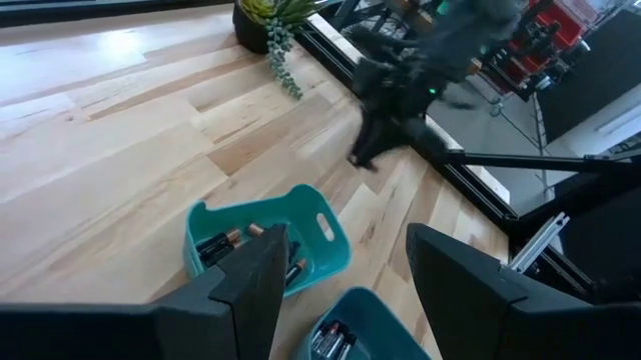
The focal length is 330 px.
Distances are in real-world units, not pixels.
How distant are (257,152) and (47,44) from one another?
0.849 feet

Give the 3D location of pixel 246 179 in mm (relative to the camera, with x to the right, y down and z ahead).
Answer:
(-93, -4, 400)

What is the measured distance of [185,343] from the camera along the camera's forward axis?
4.1 cm

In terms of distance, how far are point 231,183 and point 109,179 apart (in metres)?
0.123

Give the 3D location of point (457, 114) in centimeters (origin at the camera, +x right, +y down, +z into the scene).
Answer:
(139.6, -71.4, 335.6)

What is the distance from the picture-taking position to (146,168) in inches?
13.32

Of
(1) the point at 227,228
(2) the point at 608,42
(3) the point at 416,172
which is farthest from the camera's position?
(2) the point at 608,42

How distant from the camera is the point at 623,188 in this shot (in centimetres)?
53.0

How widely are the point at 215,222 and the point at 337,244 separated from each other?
0.127 meters

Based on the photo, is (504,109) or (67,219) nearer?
(67,219)

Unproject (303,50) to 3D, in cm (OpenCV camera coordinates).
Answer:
(-3.8, -27.2, 66.2)

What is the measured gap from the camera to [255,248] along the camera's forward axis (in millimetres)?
83

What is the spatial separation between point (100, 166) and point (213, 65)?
0.797 ft

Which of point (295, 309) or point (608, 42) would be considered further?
point (608, 42)

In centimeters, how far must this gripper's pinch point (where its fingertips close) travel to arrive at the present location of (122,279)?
24.9

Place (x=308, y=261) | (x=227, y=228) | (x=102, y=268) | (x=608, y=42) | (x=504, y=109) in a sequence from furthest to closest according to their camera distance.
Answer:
(x=504, y=109) → (x=608, y=42) → (x=308, y=261) → (x=227, y=228) → (x=102, y=268)

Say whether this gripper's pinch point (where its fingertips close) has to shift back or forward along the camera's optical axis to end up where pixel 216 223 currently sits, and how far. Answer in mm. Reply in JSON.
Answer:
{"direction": "forward", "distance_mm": 211}

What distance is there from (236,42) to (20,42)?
0.288 m

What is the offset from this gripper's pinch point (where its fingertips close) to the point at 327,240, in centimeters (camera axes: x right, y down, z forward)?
(-0.5, 4.5, 25.2)

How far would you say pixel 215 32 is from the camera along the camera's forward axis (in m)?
0.537

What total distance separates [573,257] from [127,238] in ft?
2.885

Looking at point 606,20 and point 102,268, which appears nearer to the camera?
point 102,268

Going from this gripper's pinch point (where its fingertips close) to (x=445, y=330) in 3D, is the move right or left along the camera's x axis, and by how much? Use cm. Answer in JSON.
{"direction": "right", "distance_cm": 2.1}

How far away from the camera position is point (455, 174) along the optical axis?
66.6 cm

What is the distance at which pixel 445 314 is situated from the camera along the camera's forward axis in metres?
0.082

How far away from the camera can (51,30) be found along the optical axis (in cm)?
36.9

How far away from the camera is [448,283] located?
0.079 meters
